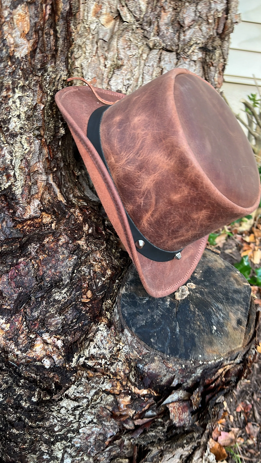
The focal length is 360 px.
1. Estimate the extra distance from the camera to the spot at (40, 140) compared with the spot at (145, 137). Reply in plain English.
Roughly 9.7 centimeters farther from the camera.
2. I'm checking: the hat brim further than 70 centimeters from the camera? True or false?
false
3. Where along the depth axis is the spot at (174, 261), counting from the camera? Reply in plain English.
46.2 centimeters from the camera.
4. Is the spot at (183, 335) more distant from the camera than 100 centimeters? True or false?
false
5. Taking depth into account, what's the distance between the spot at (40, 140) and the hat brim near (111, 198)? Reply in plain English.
Close to 14.5 centimeters.
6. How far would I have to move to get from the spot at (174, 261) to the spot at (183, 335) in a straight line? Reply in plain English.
9.5 centimeters or so.
